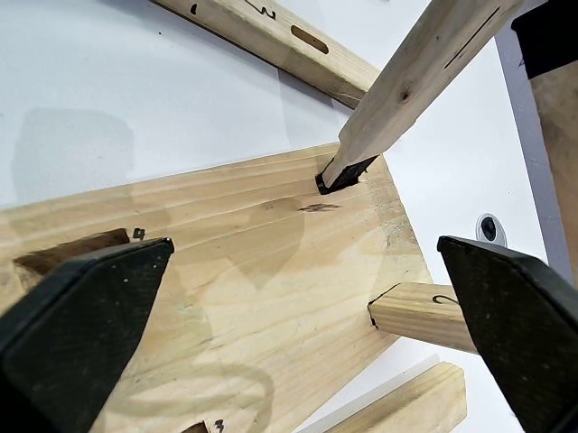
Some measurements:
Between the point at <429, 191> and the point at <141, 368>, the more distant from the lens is the point at <429, 191>.
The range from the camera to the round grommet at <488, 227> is 31 cm.
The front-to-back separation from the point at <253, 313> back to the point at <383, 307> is 3 cm.
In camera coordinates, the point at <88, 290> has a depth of 6 cm.
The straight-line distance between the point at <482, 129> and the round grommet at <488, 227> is 13 cm.
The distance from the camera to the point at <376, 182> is 20 cm.
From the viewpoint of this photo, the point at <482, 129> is 35 cm away.
